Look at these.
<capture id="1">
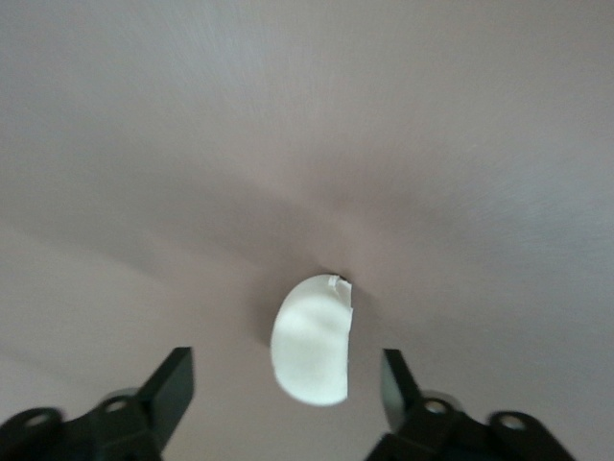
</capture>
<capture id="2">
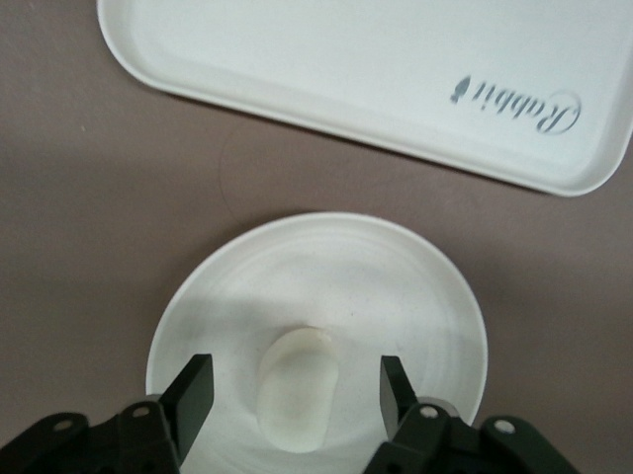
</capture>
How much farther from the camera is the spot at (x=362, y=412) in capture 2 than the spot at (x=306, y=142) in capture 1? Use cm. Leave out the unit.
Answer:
4.4
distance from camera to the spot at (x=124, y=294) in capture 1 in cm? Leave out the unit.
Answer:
22.9
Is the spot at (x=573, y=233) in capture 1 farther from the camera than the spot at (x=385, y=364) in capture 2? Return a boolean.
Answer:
True
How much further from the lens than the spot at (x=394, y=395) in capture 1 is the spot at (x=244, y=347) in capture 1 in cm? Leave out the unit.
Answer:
10.4
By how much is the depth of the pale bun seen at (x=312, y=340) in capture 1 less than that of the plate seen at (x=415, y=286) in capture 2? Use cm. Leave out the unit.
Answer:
3.2
